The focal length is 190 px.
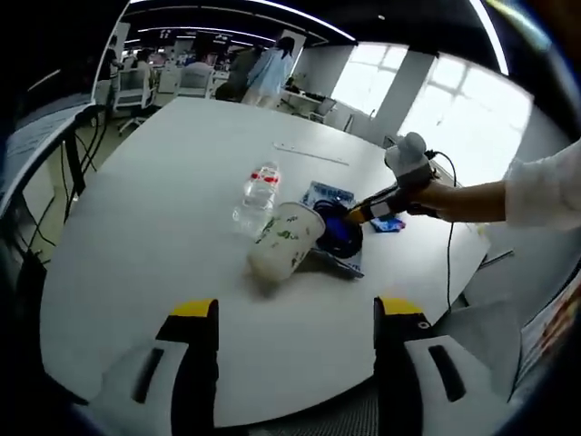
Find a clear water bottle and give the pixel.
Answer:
(256, 196)

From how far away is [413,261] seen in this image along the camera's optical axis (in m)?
0.366

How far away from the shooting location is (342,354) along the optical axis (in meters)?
0.176

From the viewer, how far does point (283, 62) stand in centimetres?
184.2

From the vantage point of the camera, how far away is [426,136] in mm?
2196

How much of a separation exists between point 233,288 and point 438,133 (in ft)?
9.998

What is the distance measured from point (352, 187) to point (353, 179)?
0.061 meters

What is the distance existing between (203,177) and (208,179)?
0.011m

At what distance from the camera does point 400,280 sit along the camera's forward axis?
1.000 ft

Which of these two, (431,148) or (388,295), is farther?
(431,148)

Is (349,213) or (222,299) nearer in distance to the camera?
(222,299)

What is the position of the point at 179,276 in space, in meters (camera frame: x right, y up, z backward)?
(-0.134, -0.069, -0.182)

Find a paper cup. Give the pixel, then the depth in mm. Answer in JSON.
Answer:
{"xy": [283, 241], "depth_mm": 198}

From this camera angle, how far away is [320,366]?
0.522 ft

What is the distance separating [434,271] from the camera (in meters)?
0.369

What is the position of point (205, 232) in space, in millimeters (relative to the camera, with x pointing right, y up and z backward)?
(-125, -23, -242)

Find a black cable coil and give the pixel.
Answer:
[340,232]

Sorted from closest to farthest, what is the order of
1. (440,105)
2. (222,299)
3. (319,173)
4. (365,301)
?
(222,299) < (365,301) < (319,173) < (440,105)

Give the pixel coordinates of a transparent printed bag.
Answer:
[329,198]

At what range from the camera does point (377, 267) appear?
0.310 meters

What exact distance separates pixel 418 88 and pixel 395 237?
328.5 centimetres

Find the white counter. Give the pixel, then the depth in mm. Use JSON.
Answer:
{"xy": [163, 200], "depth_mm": 251}
